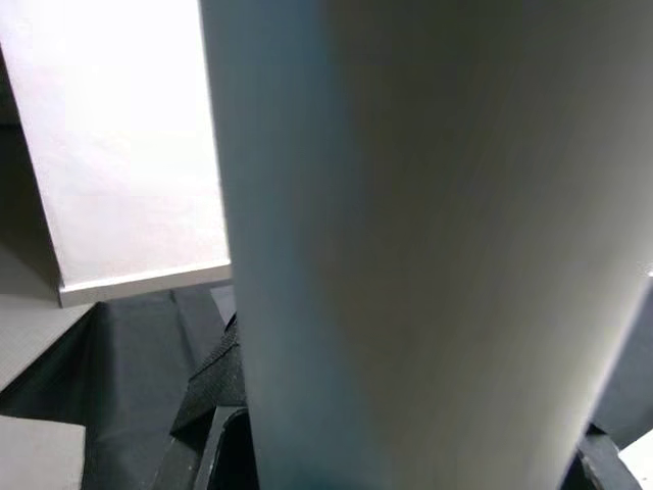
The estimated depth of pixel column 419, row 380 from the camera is 5.3 cm.
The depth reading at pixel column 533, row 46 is 3.9 cm.
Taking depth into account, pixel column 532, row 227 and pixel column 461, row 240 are 0.8 cm apart.
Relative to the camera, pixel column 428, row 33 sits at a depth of 3.8 cm.
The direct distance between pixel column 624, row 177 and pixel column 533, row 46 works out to 1.8 cm.
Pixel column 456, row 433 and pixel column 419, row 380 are 1.1 cm apart.
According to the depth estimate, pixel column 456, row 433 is 5.6 cm from the camera.
